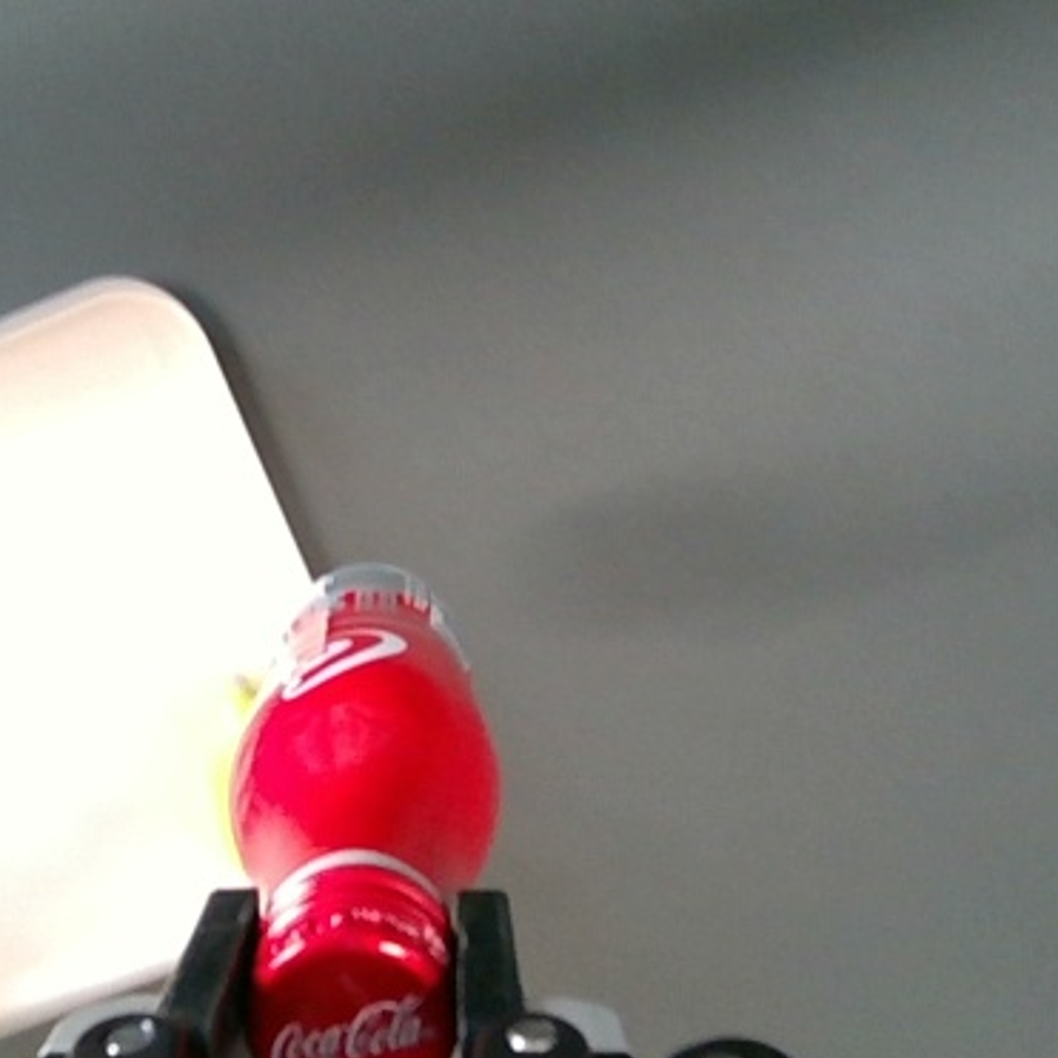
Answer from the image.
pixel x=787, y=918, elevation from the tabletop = 0 millimetres
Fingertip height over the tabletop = 283 millimetres
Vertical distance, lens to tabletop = 426 millimetres
